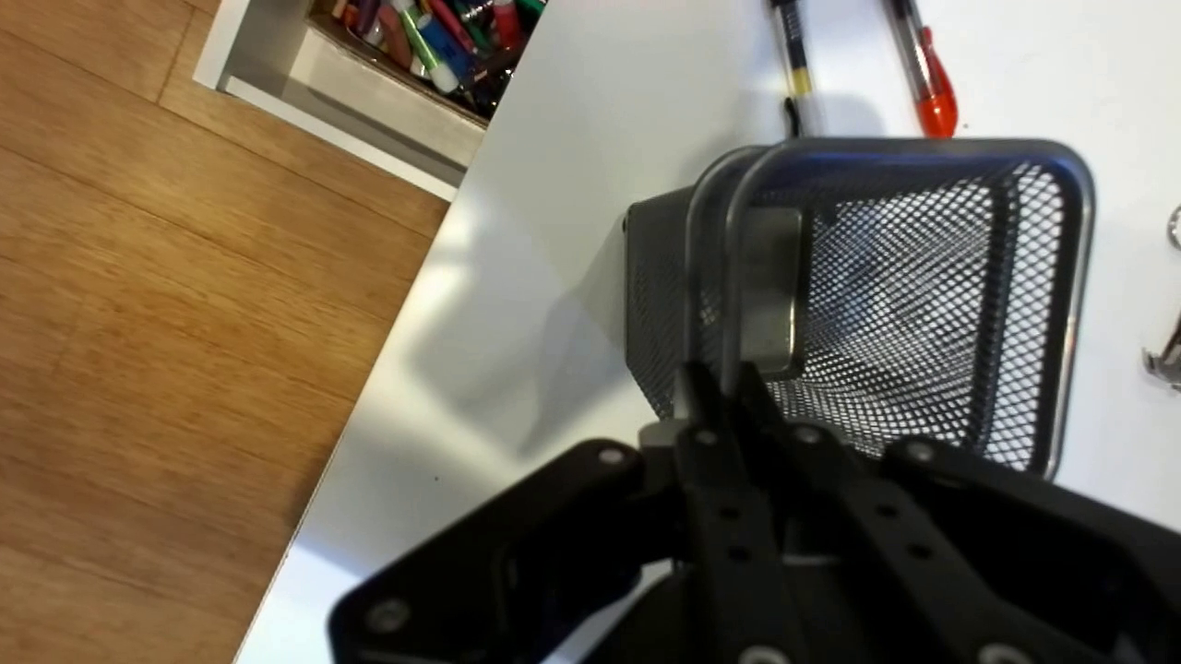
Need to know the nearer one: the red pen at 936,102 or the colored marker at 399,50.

The red pen, by the look of it.

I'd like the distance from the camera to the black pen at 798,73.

Close to 269 mm.

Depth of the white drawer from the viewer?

Close to 535 mm.

